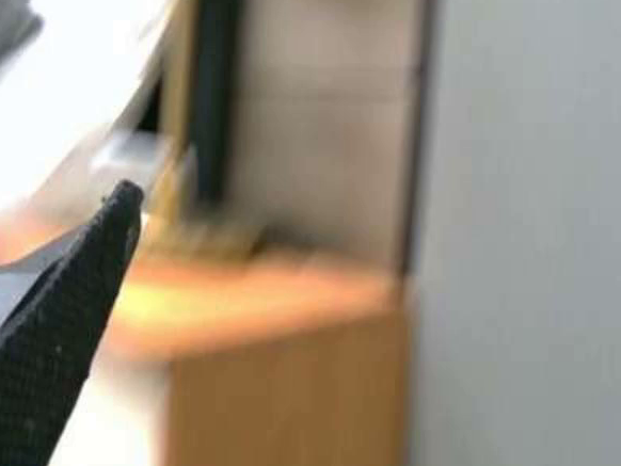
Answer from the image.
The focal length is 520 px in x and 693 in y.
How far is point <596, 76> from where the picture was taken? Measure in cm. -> 43.2
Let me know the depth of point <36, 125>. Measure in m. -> 0.706
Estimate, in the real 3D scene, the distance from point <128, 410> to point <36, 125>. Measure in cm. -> 43.9
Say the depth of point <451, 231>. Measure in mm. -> 550
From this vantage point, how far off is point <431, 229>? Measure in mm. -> 570
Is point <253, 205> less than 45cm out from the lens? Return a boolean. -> False
